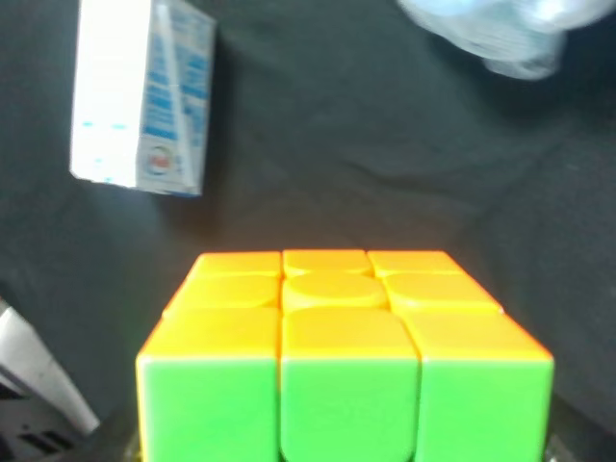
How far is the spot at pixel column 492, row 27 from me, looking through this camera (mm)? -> 236 millimetres, roughly.
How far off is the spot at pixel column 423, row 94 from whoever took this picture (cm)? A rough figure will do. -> Approximately 30 centimetres.
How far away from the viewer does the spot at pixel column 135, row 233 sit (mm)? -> The depth is 368 millimetres.
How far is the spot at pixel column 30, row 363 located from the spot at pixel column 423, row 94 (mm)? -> Best guess: 534 millimetres.
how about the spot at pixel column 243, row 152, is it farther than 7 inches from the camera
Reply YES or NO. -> YES
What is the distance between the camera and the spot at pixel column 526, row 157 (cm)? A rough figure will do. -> Roughly 28 centimetres from the viewpoint.
